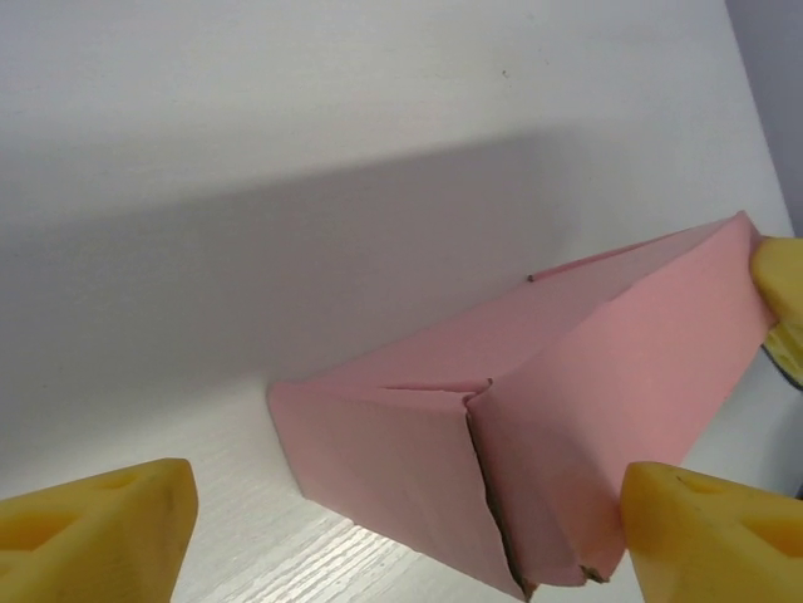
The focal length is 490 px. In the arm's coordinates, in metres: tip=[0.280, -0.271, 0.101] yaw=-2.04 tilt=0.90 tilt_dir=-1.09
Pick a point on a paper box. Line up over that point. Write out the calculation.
Paper box: pixel (478, 440)
Going straight down, the gripper lands at: (254, 455)
Error right in the picture ≈ 0.004 m
Error up in the picture ≈ 0.009 m
Picture right, in the arm's axes = (cos(yaw), sin(yaw)) = (cos(-2.04), sin(-2.04)) = (-0.452, -0.892)
Picture up, in the arm's axes = (-sin(yaw), cos(yaw)) = (0.892, -0.452)
Move = error right * picture right + error up * picture up = 0.004 * (-0.452, -0.892) + 0.009 * (0.892, -0.452) = (0.006, -0.008) m
Target = tip + move = (0.280, -0.271) + (0.006, -0.008) = (0.286, -0.279) m
Length of the move = sqrt(0.006^2 + (-0.008)^2) = 0.010 m
Lined up before moving (within 0.02 m)? 0.010 < 0.02, so yes
